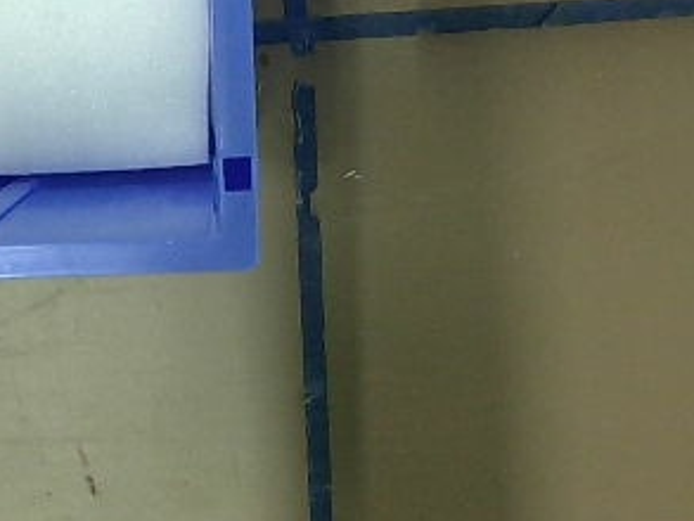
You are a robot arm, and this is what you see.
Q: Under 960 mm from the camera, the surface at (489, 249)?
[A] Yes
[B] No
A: A
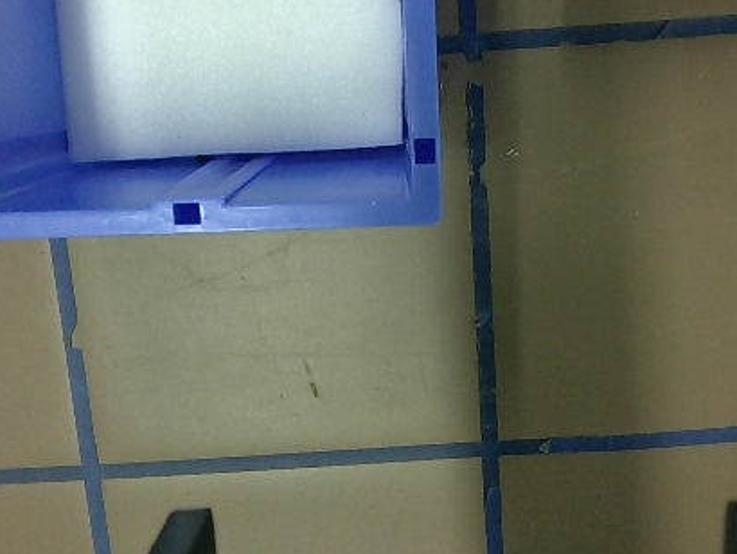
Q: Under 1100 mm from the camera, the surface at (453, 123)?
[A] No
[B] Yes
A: B
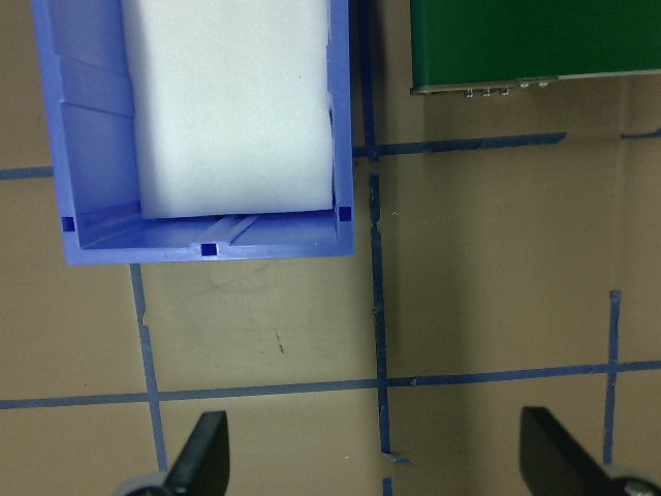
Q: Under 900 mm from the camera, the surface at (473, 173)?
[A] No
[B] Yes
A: B
